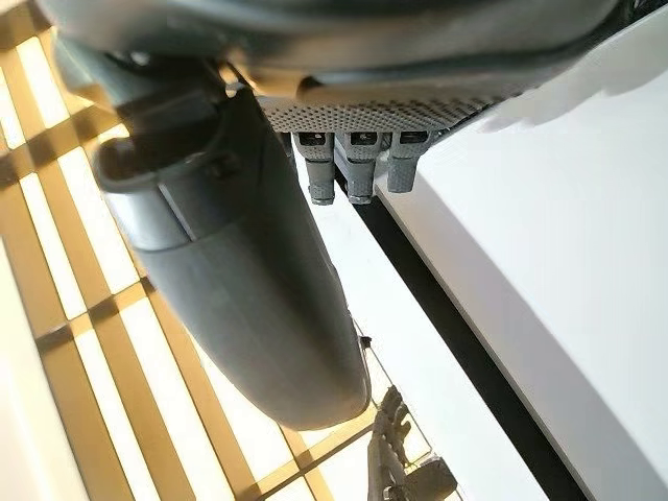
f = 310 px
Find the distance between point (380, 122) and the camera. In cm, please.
8.7 centimeters or so.
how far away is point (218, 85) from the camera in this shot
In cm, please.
About 5.2 centimeters from the camera.
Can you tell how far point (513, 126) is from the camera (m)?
0.295 meters or so.
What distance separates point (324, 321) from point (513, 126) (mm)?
About 309 millimeters, straight-line.
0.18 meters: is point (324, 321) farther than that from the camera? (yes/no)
no
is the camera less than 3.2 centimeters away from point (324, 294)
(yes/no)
no
